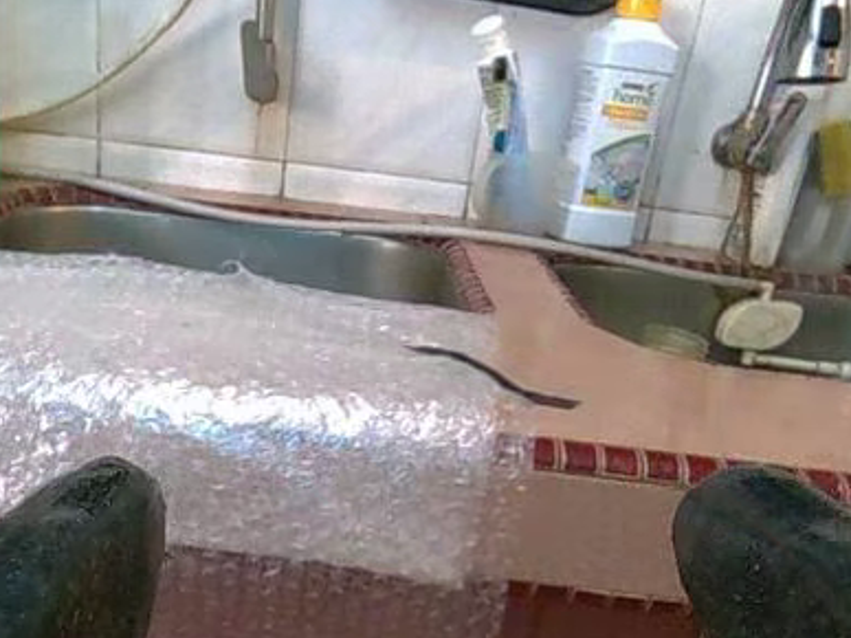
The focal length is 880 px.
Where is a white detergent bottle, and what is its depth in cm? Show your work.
Location: (632, 56)
Edge pixels: (575, 106), (656, 127)
Size in the image = sqrt((656 - 575)^2 + (127 - 106)^2) = 84 px
Physical size ≈ 7.8 cm
Distance from the camera = focal length * physical size / size in the image = 880 * 7.8 / 84 = 81.7 cm
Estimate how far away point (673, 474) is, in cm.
41.4
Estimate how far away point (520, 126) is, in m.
0.802
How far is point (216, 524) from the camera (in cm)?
40.3
